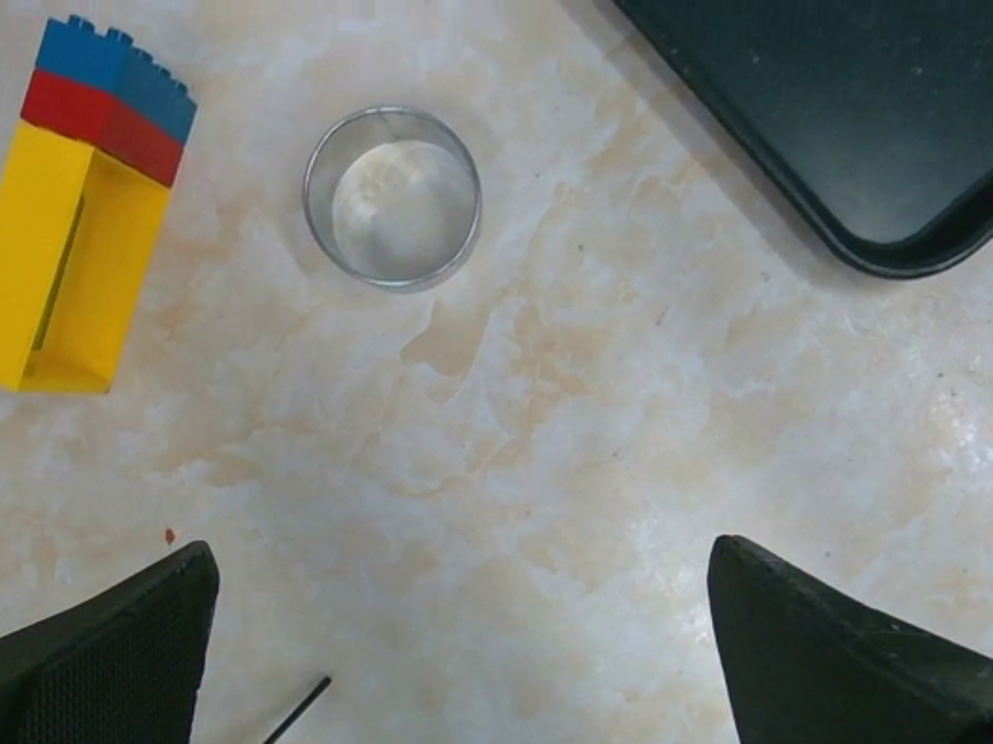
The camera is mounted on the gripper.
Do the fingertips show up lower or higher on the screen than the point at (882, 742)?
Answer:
In the frame, the fingertips appear higher than the point at (882, 742).
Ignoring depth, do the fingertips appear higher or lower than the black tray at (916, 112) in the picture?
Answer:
In the picture, the fingertips appear lower than the black tray at (916, 112).
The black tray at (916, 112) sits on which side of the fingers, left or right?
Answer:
For the black tray at (916, 112), it's right.
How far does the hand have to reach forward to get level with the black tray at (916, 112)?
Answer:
Close to 0.235 m.
